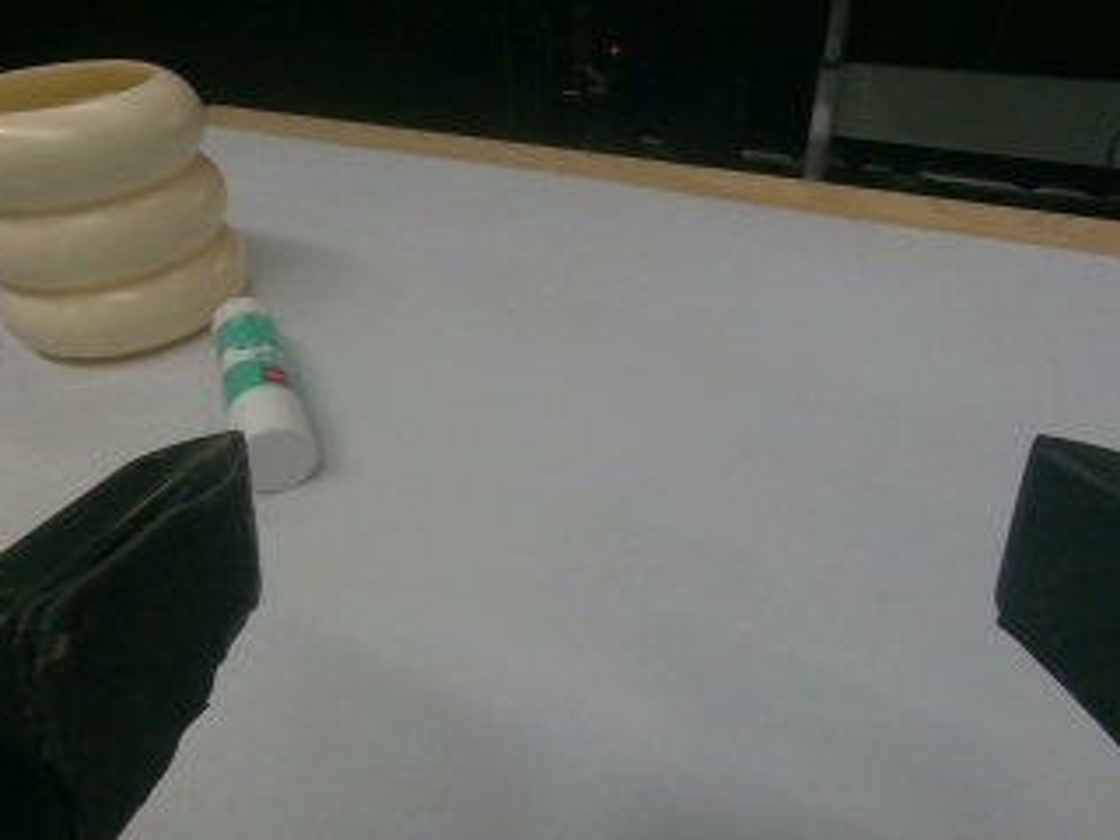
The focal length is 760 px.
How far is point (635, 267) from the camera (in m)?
0.36
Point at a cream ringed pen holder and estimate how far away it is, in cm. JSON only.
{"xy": [57, 148], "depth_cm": 26.2}
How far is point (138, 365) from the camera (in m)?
0.31
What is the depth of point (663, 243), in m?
0.38
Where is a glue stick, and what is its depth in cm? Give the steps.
Position in the image: (264, 404)
Edges: (230, 402), (294, 383)
Span in the image = √((294 - 230)² + (402 - 383)²) = 67 px
Real span ≈ 2.1 cm
Depth = focal length × real span / span in the image = 760 × 2.1 / 67 = 23.8 cm
